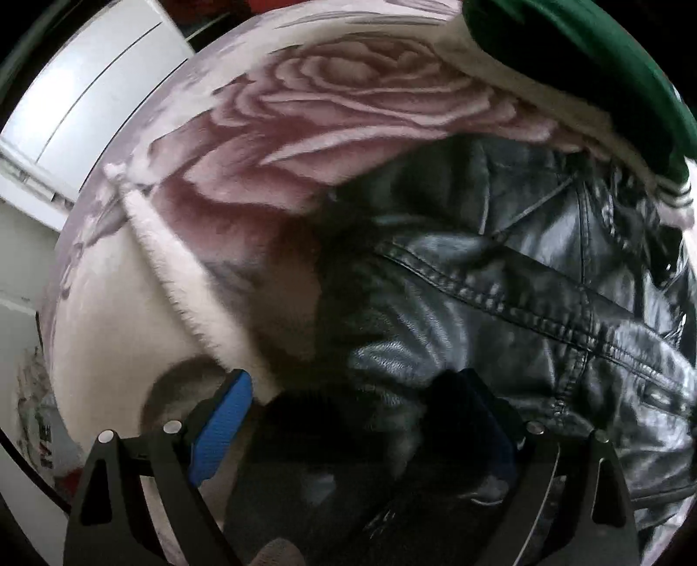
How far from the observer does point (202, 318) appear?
0.139m

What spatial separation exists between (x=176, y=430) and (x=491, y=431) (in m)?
0.103

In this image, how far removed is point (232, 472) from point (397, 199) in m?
0.196

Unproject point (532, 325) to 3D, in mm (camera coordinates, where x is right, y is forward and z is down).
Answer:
(93, 114, 15)

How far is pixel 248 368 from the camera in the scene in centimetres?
13.2

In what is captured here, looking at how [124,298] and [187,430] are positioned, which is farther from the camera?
[124,298]

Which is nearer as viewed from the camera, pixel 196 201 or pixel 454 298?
pixel 454 298

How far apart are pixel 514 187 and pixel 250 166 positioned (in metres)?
0.194

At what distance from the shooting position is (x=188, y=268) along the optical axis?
0.149m

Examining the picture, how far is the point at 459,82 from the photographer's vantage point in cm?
18.4

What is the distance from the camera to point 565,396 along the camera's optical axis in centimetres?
10.4

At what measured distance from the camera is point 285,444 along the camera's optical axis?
0.098 meters

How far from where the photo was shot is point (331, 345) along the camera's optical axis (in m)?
0.114

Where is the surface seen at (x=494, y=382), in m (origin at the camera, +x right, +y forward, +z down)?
(0.074, 0.118, 0.045)

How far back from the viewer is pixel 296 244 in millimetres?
155

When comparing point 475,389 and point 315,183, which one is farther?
point 315,183

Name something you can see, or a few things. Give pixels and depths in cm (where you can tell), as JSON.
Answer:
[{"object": "white cabinet", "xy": [88, 101]}, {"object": "black leather jacket", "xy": [501, 295], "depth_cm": 11.7}]

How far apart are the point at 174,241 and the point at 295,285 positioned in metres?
0.101
